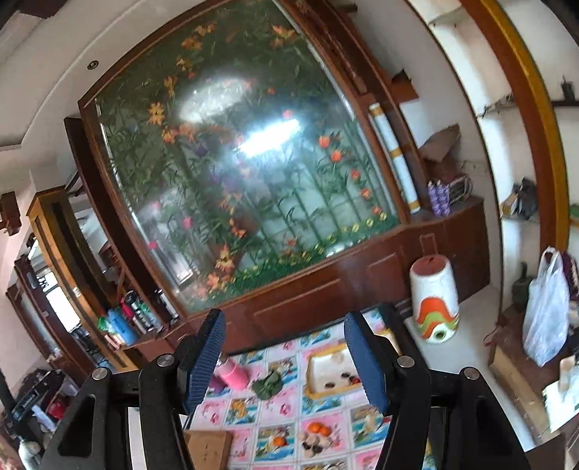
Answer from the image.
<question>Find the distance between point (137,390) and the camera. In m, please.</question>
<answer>approximately 0.054 metres</answer>
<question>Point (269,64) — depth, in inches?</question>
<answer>approximately 50.5 inches</answer>
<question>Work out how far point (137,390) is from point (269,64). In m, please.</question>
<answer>approximately 1.705 metres</answer>
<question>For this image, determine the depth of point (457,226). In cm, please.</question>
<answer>approximately 128.8 centimetres</answer>
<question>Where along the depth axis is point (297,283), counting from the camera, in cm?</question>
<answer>approximately 157.8 centimetres</answer>
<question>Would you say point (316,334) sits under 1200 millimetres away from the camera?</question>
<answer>yes</answer>
